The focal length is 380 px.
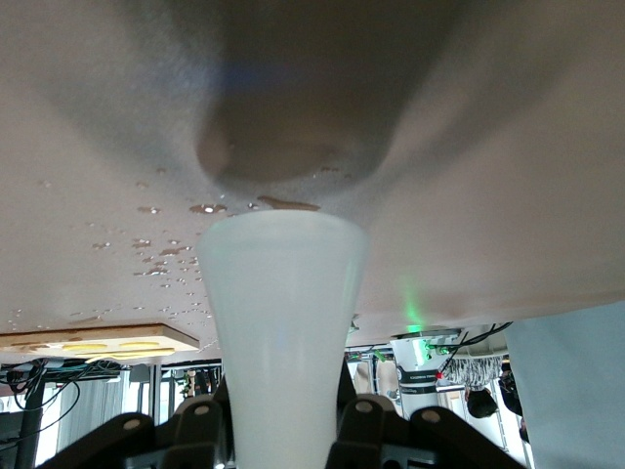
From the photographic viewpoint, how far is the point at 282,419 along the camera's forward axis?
11.6 cm

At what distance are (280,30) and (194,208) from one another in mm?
106

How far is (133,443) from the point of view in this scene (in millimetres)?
101

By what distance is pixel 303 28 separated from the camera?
0.286 ft

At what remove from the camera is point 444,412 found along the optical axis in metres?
0.112

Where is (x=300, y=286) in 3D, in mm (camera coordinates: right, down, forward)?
(-5, 16, 120)

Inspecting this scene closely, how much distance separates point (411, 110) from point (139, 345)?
61.9cm

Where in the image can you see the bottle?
(284, 321)

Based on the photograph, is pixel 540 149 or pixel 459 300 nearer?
pixel 540 149

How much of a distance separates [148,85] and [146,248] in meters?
0.144

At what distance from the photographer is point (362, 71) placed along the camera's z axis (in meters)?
0.102

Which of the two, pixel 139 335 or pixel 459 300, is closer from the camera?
pixel 139 335

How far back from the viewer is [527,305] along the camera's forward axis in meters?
0.697

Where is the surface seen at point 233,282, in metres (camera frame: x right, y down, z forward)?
(-0.027, 0.015, 0.124)

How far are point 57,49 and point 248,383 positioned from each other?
10.4cm

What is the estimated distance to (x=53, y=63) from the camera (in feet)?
0.295

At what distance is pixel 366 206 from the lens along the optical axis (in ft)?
0.627

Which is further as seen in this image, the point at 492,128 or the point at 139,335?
the point at 139,335
